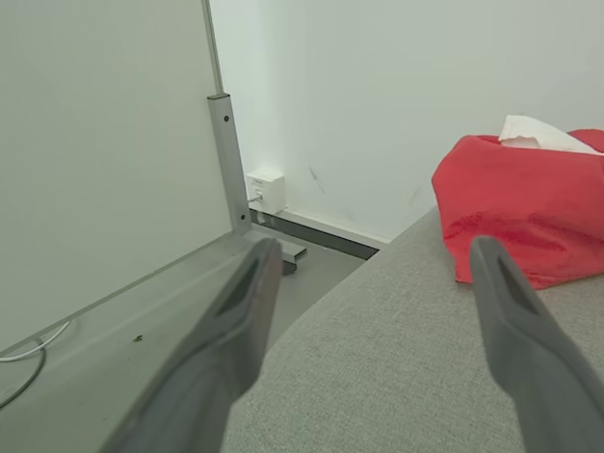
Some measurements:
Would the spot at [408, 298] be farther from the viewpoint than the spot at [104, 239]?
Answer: no
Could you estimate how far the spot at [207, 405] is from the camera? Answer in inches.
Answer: ~2.9 in
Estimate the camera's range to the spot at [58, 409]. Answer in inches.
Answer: ~30.8 in
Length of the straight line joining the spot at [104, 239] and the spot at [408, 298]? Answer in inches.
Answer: ~24.5 in
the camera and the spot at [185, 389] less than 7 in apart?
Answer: yes
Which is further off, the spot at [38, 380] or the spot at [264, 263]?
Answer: the spot at [38, 380]
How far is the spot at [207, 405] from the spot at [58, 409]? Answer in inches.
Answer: ~32.9 in
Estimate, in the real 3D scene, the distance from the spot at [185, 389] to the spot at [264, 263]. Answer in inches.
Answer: ~1.3 in
